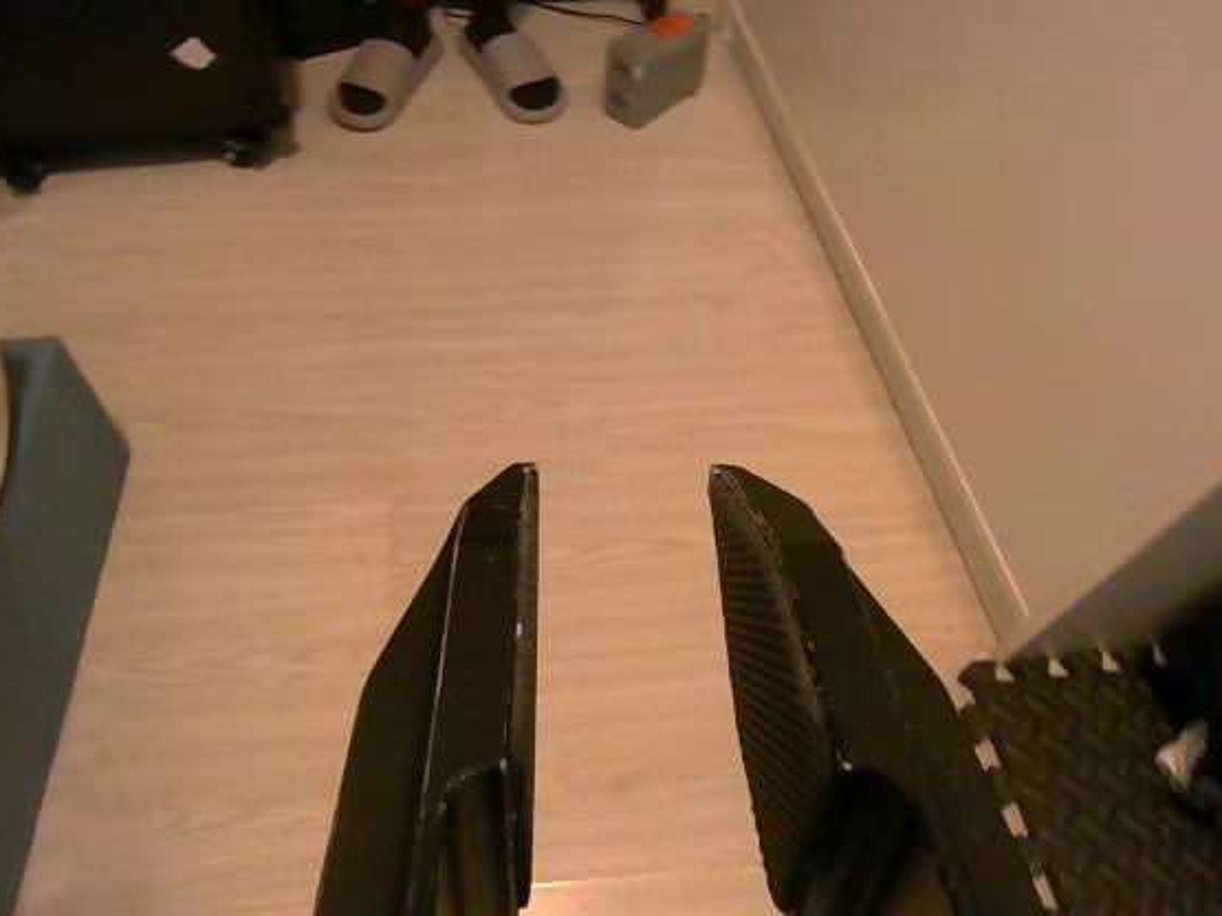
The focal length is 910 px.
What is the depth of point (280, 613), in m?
0.884
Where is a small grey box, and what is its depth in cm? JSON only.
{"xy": [657, 58], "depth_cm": 133.8}
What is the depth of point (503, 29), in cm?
143.2
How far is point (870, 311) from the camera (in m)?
1.084
